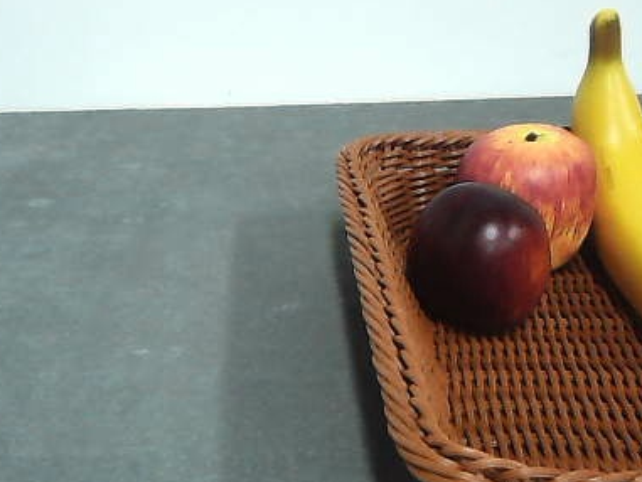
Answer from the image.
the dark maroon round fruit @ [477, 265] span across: 6.1 cm
